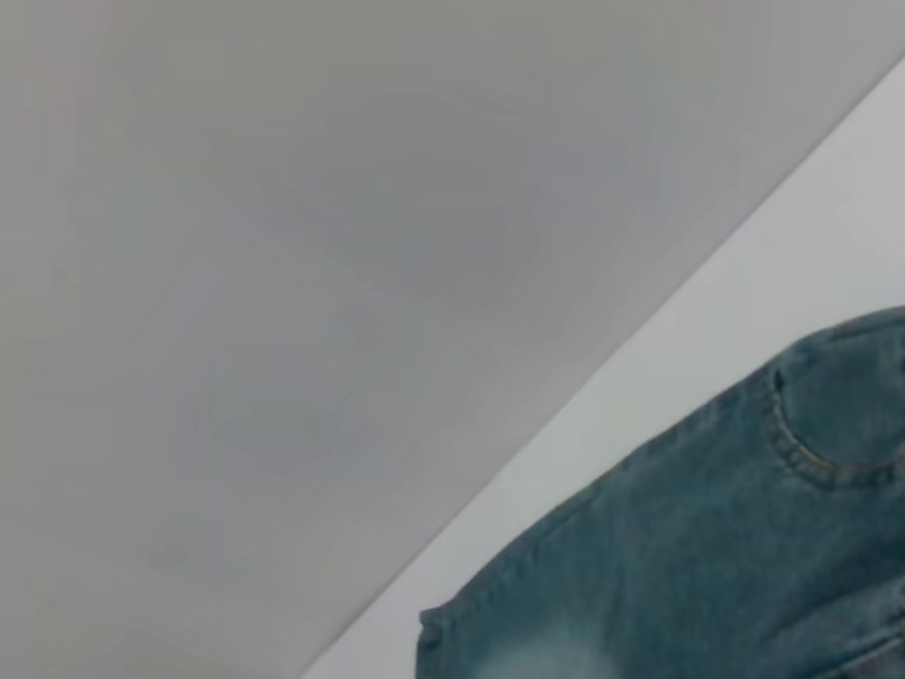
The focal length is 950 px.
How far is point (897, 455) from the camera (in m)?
0.327
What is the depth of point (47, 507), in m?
0.776
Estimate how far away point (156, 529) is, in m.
0.790
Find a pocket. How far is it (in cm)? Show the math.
Position in the image: (849, 391)
Endpoints: (846, 324), (851, 484)
Size in the image = √((851 − 846)² + (484 − 324)²) = 160 px
True size ≈ 6.2 cm
Distance from the camera = focal length × true size ÷ size in the image = 950 × 6.2 ÷ 160 = 36.8 cm
